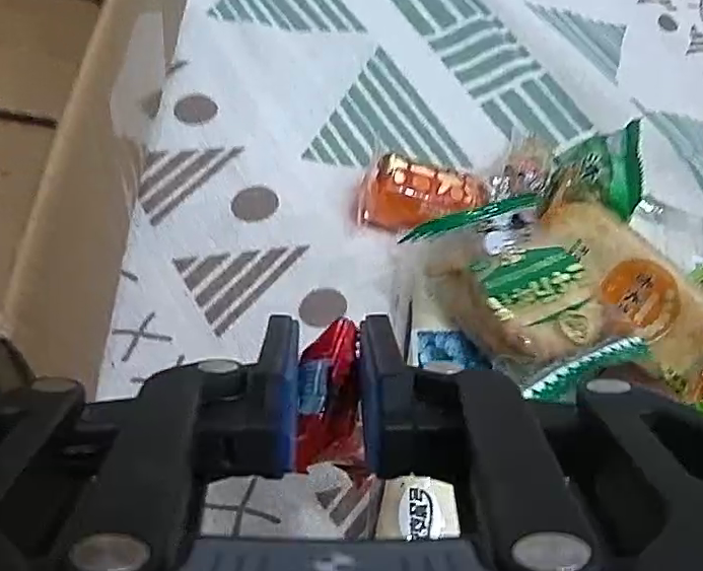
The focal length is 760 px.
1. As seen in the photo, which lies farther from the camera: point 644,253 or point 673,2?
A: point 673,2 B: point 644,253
A
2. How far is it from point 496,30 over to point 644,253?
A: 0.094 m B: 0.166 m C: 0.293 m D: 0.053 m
B
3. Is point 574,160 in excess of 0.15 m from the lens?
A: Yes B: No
A
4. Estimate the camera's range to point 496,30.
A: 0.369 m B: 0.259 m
A
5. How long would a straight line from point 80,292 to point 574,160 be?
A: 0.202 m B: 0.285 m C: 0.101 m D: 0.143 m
A
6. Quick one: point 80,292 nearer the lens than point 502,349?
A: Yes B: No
A
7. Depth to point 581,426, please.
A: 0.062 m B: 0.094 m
B
